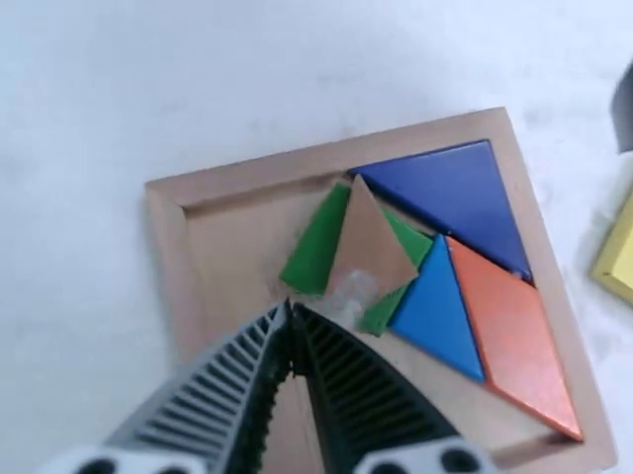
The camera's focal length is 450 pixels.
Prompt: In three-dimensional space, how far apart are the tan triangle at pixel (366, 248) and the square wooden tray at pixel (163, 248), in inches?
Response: 2.2 inches.

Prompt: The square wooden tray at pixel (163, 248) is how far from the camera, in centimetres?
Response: 12.5 centimetres.

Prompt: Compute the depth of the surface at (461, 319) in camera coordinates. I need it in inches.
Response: 5.1 inches.

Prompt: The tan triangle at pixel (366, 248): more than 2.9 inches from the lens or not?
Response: Yes.

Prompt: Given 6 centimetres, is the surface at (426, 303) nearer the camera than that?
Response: No.

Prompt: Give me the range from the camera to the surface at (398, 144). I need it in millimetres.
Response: 134 millimetres.

